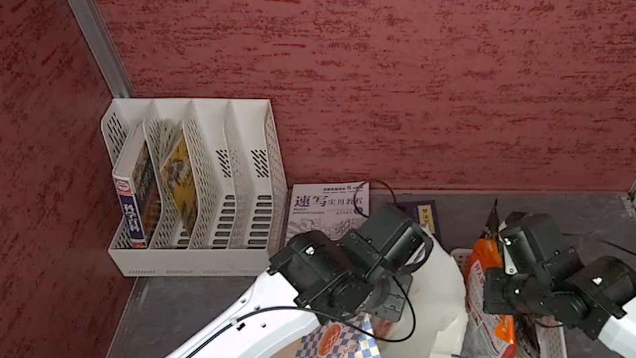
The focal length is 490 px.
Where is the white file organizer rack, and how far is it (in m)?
(176, 161), 0.998 m
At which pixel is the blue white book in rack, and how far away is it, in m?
(135, 173), 0.937 m
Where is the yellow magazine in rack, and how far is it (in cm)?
(176, 171), 100.9 cm
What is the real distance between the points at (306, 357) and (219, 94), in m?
0.625
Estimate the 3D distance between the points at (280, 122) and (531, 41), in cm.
54.8
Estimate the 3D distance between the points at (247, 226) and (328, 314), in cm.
73.5
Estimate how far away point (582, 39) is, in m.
0.957
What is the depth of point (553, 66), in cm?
99.3
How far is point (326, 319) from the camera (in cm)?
48.6
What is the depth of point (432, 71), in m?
1.008
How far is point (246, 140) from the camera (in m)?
1.098
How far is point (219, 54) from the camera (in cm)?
98.3
